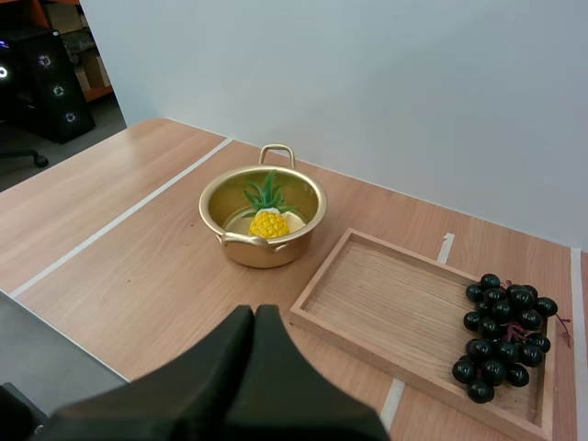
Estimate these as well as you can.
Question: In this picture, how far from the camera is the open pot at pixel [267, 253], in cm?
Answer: 42.4

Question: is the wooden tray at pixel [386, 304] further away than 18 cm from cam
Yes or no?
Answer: yes

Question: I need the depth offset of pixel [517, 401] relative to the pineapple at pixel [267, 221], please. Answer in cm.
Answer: -11.0

